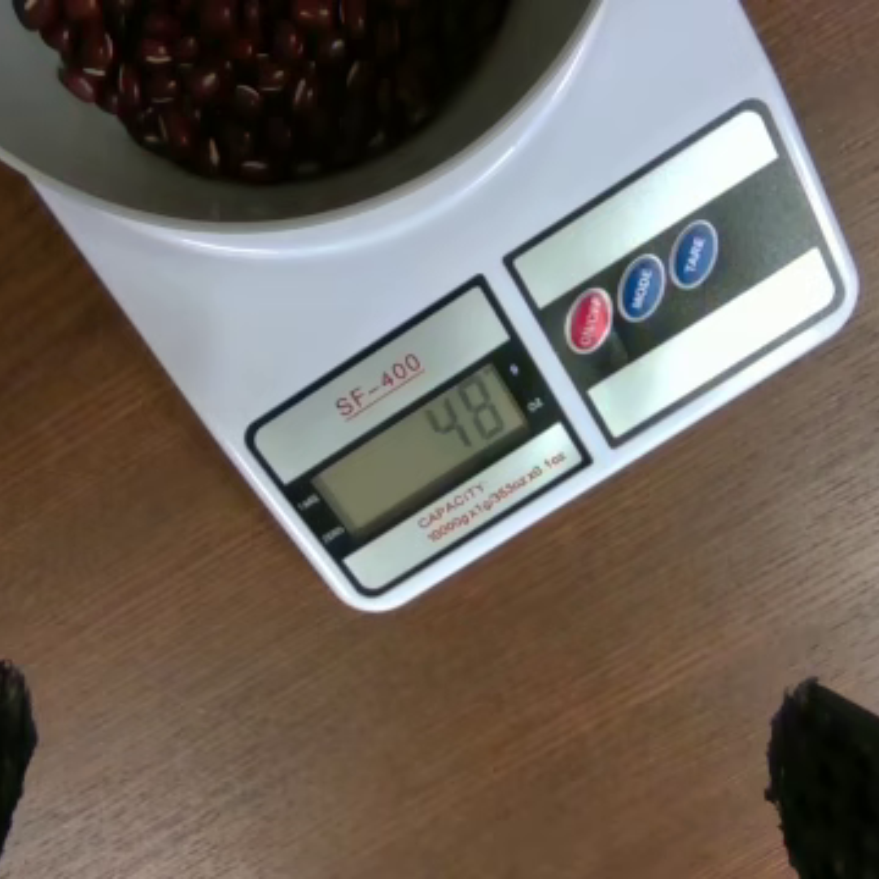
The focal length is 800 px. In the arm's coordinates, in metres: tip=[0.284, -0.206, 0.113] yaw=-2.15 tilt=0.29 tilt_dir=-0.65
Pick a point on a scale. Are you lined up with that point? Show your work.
Scale: at (709, 367)
Where the gripper would land: (404, 506)
Offset right in the image: about 0.075 m
Offset up in the image: about 0.036 m
Image right, in the arm's axes = (cos(yaw), sin(yaw)) = (cos(-2.15), sin(-2.15)) = (-0.547, -0.837)
Image up, in the arm's axes = (-sin(yaw), cos(yaw)) = (0.837, -0.547)
Move = offset right * image right + offset up * image up = 0.075 * (-0.547, -0.837) + 0.036 * (0.837, -0.547) = (-0.011, -0.082) m
New position = tip + move = (0.284, -0.206) + (-0.011, -0.082) = (0.273, -0.288) m
Distance to move = sqrt((-0.011)^2 + (-0.082)^2) = 0.083 m
Lined up (within 0.02 m)? 0.083 >= 0.02, so no
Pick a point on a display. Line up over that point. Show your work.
Display: at (440, 460)
Where the gripper would land: (404, 506)
Offset right in the image: about 0.009 m
Offset up in the image: about 0.012 m
Image right, in the arm's axes = (cos(yaw), sin(yaw)) = (cos(-2.15), sin(-2.15)) = (-0.547, -0.837)
Image up, in the arm's axes = (-sin(yaw), cos(yaw)) = (0.837, -0.547)
Move = offset right * image right + offset up * image up = 0.009 * (-0.547, -0.837) + 0.012 * (0.837, -0.547) = (0.005, -0.014) m
New position = tip + move = (0.284, -0.206) + (0.005, -0.014) = (0.289, -0.220) m
Distance to move = sqrt(0.005^2 + (-0.014)^2) = 0.015 m
Lined up before moving (within 0.02 m)? 0.015 < 0.02, so yes
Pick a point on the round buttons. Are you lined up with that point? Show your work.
Round buttons: at (640, 274)
Where the gripper would land: (404, 506)
Offset right in the image: about 0.055 m
Offset up in the image: about 0.058 m
Image right, in the arm's axes = (cos(yaw), sin(yaw)) = (cos(-2.15), sin(-2.15)) = (-0.547, -0.837)
Image up, in the arm's axes = (-sin(yaw), cos(yaw)) = (0.837, -0.547)
Move = offset right * image right + offset up * image up = 0.055 * (-0.547, -0.837) + 0.058 * (0.837, -0.547) = (0.018, -0.078) m
New position = tip + move = (0.284, -0.206) + (0.018, -0.078) = (0.302, -0.284) m
Distance to move = sqrt(0.018^2 + (-0.078)^2) = 0.080 m
Lined up (within 0.02 m)? 0.080 >= 0.02, so no
